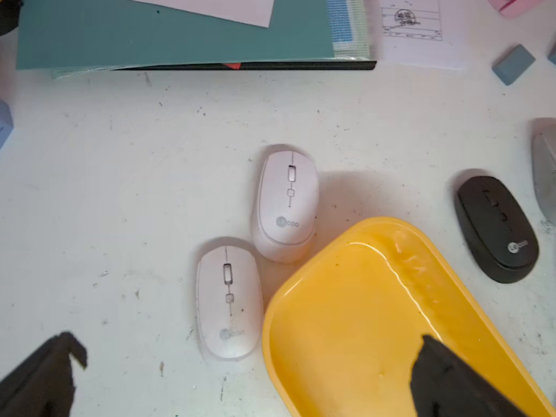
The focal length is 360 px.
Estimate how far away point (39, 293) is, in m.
0.326
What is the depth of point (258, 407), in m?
0.320
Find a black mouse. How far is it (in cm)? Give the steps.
Location: (493, 222)
Edge pixels: (467, 242), (524, 214)
Size in the image = sqrt((524 - 467)^2 + (242 - 214)^2) = 64 px
Actual size ≈ 6.0 cm
Depth = focal length * actual size / size in the image = 360 * 6.0 / 64 = 33.8 cm
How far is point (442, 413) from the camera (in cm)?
8.1
